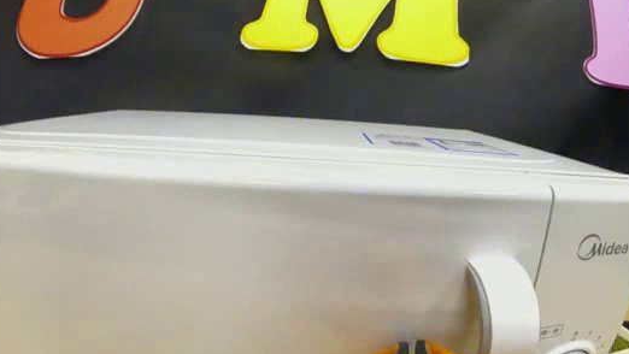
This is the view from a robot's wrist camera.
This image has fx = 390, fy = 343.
Tell me the distance from the viewpoint to the curved white door handle at <501, 318>. (in centimetres)
10.9 centimetres

please estimate depth for the white microwave oven at <233, 271>
(in centimetres)
13.0 centimetres

So how far is the curved white door handle at <501, 318> from the white microwave oven at <233, 271>? (in centimetres)
9.4 centimetres

the depth at the spot at pixel <212, 284>? (in centimetres)
13.2 centimetres

closer to camera: the spot at pixel <398, 252> or the spot at pixel <551, 57>?
The spot at pixel <398, 252>

Distance of the spot at pixel <135, 35> from the lens? (in centimetres)
50.1 centimetres

